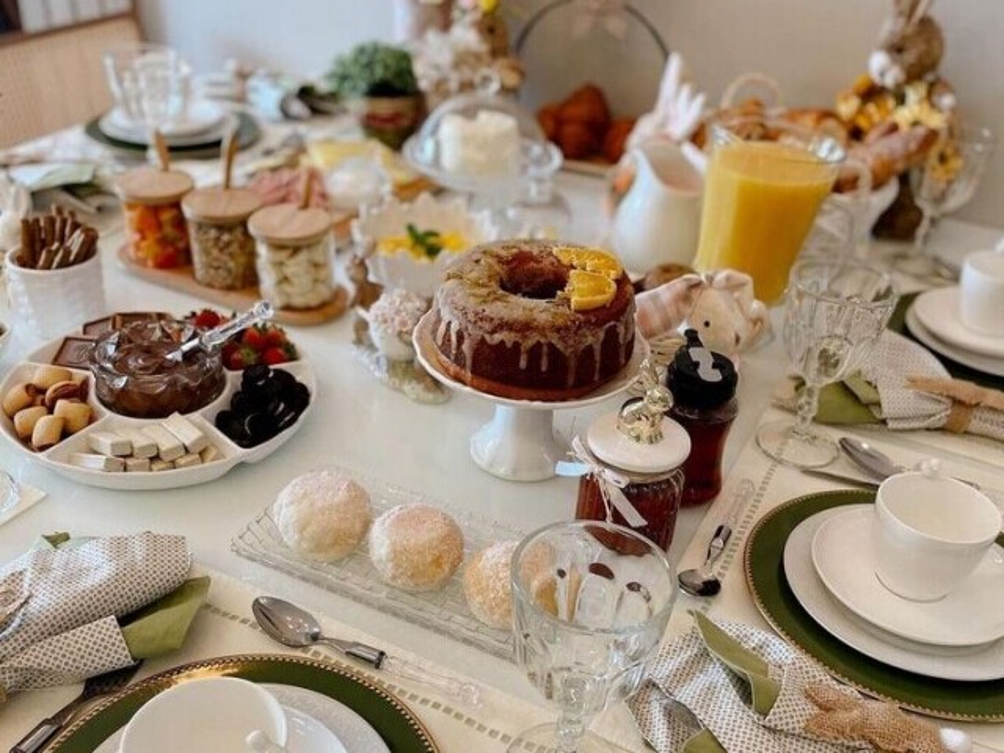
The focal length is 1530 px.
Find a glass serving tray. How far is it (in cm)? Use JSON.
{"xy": [366, 578], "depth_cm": 116.8}
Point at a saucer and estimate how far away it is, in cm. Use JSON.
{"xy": [896, 611], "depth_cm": 112.6}
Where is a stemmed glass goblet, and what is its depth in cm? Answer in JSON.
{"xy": [825, 345], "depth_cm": 132.0}
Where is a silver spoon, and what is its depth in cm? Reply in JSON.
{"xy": [311, 634], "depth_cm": 110.9}
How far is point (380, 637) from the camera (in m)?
1.123
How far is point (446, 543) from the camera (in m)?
1.149
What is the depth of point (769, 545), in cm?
121.0
